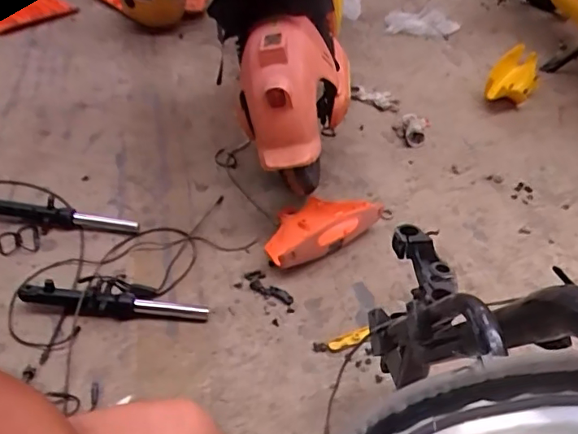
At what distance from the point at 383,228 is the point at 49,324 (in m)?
0.759

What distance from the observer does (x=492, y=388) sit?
13.15 inches

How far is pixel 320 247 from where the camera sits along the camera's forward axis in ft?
3.649

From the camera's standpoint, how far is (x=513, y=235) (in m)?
1.319

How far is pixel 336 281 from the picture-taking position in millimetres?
1148

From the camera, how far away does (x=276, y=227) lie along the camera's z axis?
1239 millimetres

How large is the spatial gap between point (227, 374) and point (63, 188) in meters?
0.660

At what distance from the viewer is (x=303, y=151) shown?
42.17 inches

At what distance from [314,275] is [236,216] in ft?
0.804

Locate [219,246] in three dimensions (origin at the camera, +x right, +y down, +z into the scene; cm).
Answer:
(-16.0, 6.8, 121.1)

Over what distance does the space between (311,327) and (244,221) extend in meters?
0.341

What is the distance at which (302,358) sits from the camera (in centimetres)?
98.6

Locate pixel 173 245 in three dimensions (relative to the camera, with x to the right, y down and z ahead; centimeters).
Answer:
(-25.7, 6.3, 118.0)

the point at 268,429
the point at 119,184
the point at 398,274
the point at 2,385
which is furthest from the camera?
the point at 119,184

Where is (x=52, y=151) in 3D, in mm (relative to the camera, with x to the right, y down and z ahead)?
(-612, -169, 1371)

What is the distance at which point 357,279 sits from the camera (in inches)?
44.88

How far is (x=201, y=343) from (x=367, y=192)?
1.987 ft

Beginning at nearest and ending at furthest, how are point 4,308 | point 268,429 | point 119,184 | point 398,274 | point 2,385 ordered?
point 2,385 → point 268,429 → point 4,308 → point 398,274 → point 119,184

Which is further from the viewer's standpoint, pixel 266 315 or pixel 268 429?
pixel 266 315

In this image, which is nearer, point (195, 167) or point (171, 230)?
point (171, 230)

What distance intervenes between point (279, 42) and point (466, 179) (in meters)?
0.681

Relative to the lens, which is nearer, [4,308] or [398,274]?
[4,308]

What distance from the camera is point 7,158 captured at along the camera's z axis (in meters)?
1.364
